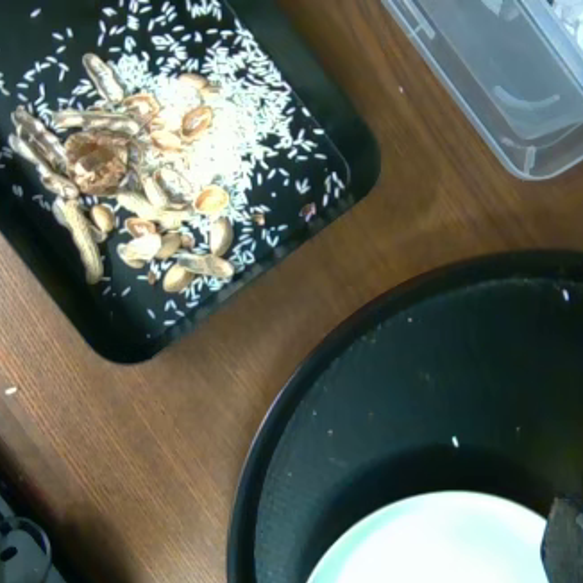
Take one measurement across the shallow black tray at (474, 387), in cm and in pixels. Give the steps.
Actual size: about 15.4 cm
Edges: (433, 272), (518, 501)
Apparent size = sqrt((518 - 433)^2 + (501 - 272)^2) = 244 px
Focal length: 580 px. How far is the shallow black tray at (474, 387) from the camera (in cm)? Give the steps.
Depth = focal length * actual size / apparent size = 580 * 15.4 / 244 = 36.6 cm
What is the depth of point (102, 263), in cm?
34.5
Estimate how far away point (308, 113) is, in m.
0.34
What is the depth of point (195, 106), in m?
0.34
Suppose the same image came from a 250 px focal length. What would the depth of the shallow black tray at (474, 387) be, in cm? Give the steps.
Depth = focal length * actual size / apparent size = 250 * 15.4 / 244 = 15.8 cm
